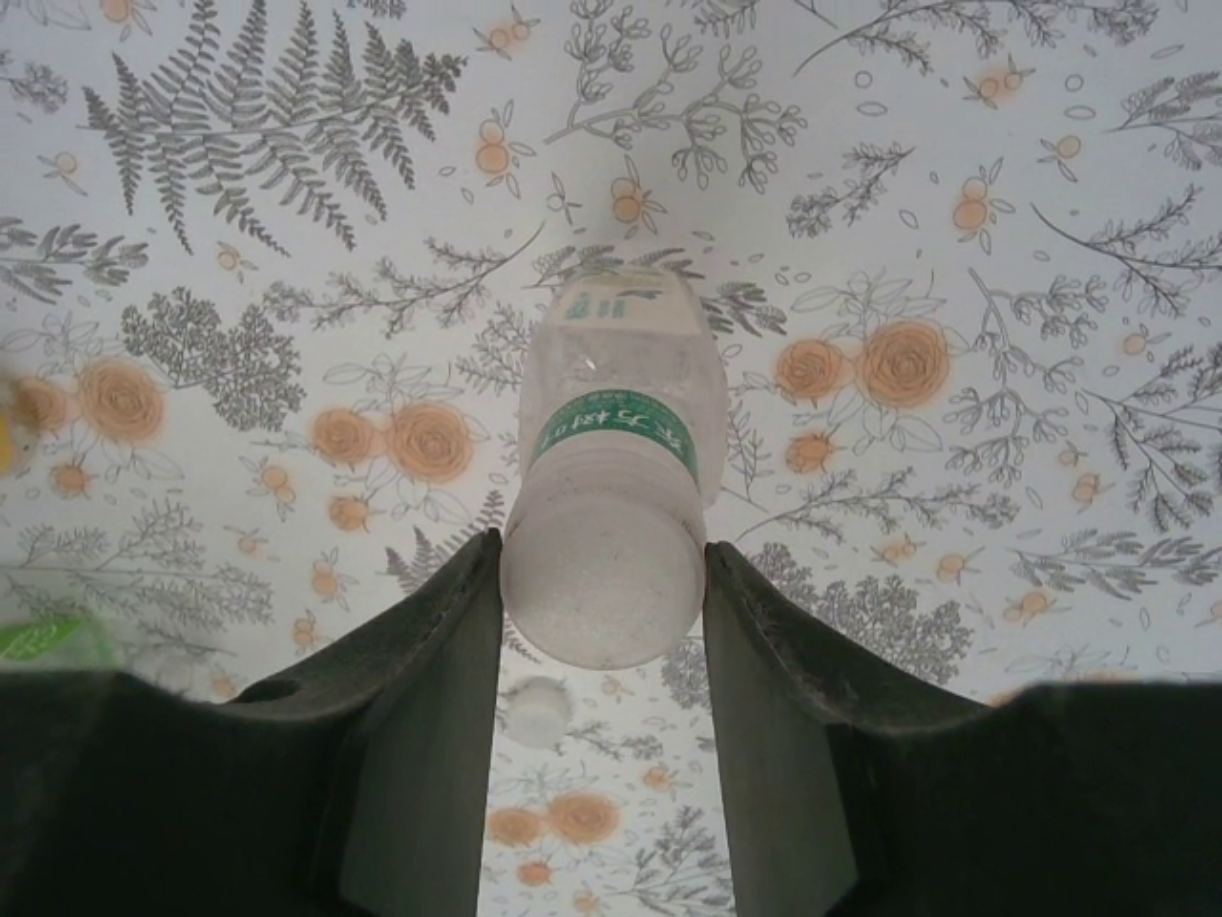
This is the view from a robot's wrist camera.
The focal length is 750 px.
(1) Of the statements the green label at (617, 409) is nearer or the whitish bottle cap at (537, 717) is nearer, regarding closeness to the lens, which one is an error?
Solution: The whitish bottle cap is nearer
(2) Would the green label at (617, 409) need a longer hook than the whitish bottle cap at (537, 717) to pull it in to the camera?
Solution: No
